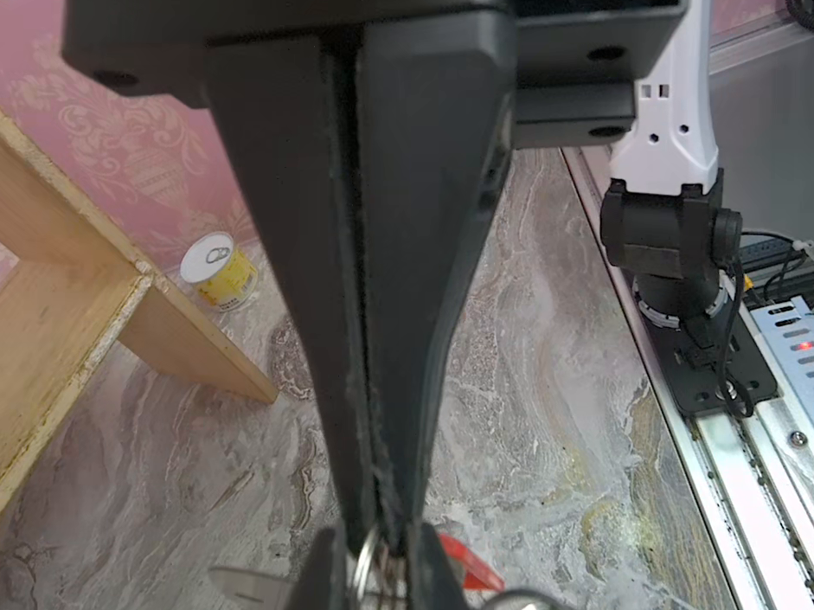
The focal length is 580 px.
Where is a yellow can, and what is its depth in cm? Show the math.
Pixel: (219, 270)
Edge pixels: (193, 244), (247, 299)
Apparent size = √((247 - 193)² + (299 - 244)²) = 77 px
True size ≈ 9.4 cm
Depth = focal length × true size / apparent size = 580 × 9.4 / 77 = 70.8 cm
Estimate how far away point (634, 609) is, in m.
0.387
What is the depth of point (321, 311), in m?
0.090
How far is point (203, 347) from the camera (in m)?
0.573
